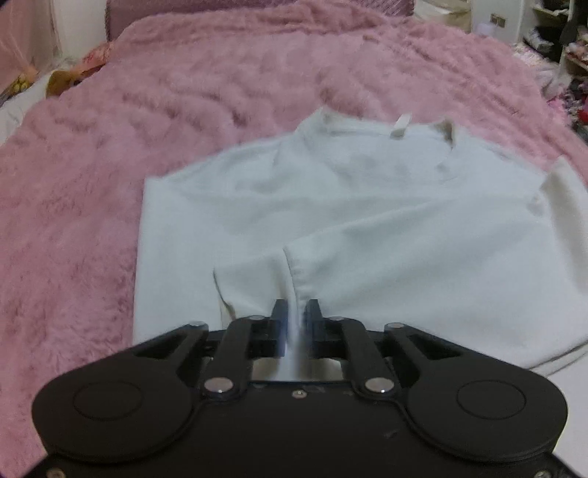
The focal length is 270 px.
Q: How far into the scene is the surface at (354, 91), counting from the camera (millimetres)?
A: 387
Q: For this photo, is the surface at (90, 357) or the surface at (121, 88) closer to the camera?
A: surface at (90, 357)
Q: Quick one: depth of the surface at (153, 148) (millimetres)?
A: 302
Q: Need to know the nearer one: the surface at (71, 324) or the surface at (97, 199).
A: surface at (71, 324)
